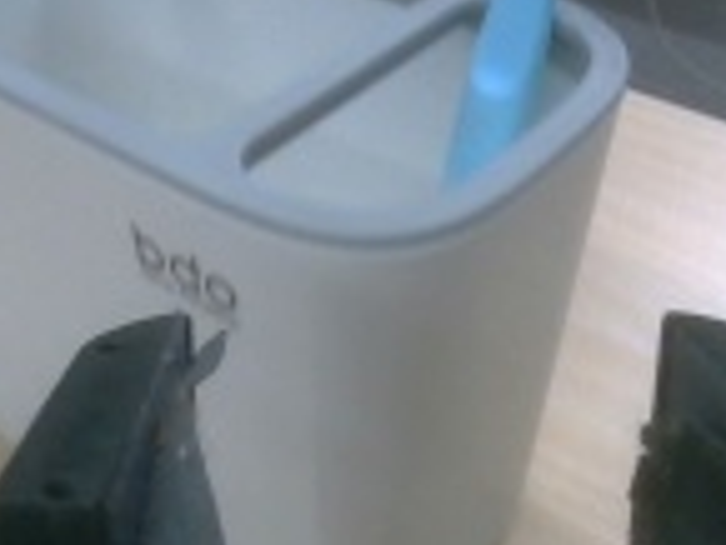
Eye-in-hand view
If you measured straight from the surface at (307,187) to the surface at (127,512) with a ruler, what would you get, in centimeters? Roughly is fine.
10 centimeters

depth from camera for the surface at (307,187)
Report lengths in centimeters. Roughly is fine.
17 centimeters

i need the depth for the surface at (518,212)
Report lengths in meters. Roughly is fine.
0.15 meters

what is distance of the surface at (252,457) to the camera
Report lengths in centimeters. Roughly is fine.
18 centimeters

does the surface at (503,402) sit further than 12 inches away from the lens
no

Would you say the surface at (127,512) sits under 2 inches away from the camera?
no

